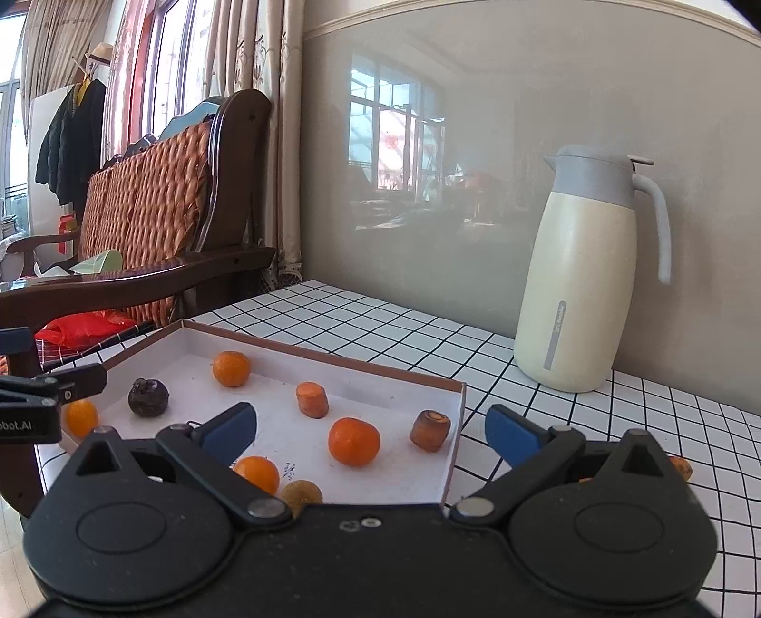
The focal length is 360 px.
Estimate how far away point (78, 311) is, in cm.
38.9
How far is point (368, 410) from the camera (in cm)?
32.3
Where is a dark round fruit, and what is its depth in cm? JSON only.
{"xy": [149, 395], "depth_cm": 27.9}
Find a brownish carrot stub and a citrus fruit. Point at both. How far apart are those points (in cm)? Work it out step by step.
Brownish carrot stub: pixel (429, 432), depth ≈ 26.6 cm
Citrus fruit: pixel (352, 439), depth ≈ 24.9 cm
Offset in the image plane ≈ 5.8 cm
Depth offset = 26.6 - 24.9 = 1.7 cm
Distance = √(offset in the image plane² + depth offset²) = √(5.8² + 1.7²) = 6.0 cm
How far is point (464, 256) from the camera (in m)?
0.539
